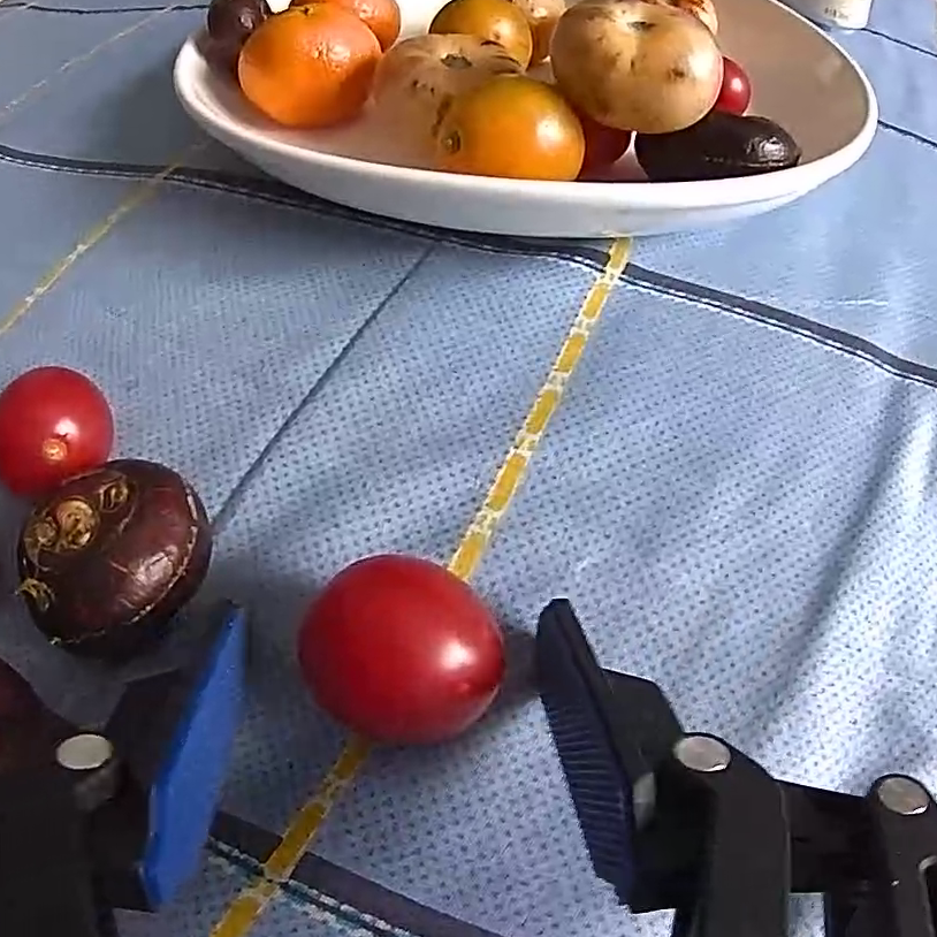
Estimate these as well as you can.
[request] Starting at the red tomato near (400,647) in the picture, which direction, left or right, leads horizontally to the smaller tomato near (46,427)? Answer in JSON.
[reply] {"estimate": "left"}
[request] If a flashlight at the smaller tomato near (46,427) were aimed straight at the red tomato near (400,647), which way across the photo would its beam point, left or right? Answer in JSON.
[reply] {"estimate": "right"}
